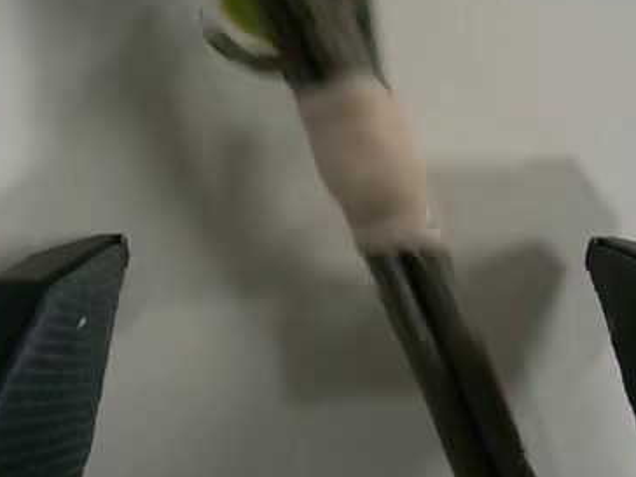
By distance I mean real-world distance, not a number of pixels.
The spot at pixel 14,441 is how far from the spot at pixel 366,0?
Answer: about 6.5 centimeters
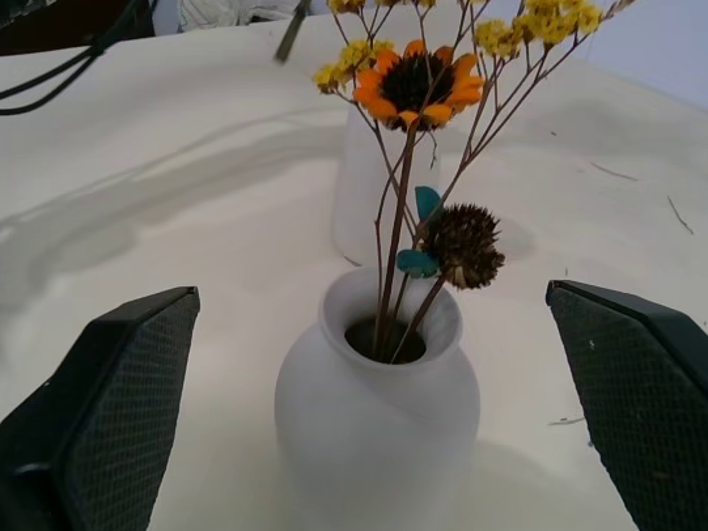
The spot at pixel 674,479 is how far from the spot at pixel 462,272?
Answer: about 10.4 centimeters
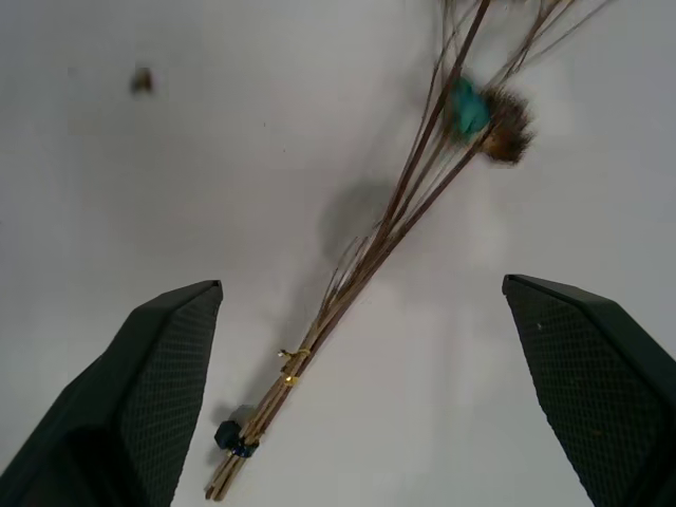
The spot at pixel 319,162 is how far from the spot at pixel 295,372?
Answer: about 8.8 centimeters
